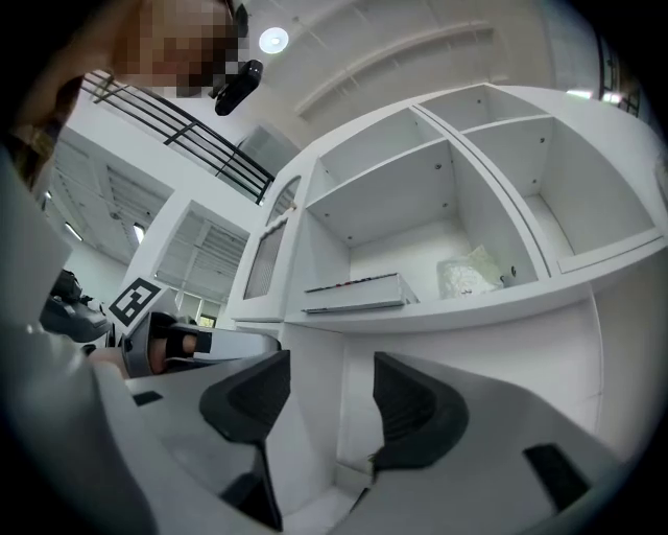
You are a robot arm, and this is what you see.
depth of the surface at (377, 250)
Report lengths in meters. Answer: 0.513 m from the camera.
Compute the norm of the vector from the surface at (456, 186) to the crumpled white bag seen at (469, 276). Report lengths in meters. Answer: 0.252 m
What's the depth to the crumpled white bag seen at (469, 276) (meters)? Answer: It's about 0.183 m away.
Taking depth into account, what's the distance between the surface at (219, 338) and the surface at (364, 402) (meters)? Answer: About 0.422 m apart.
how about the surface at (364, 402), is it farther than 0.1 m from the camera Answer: yes
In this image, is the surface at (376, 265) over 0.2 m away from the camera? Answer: yes
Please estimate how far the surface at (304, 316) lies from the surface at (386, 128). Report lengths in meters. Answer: They're about 0.633 m apart.
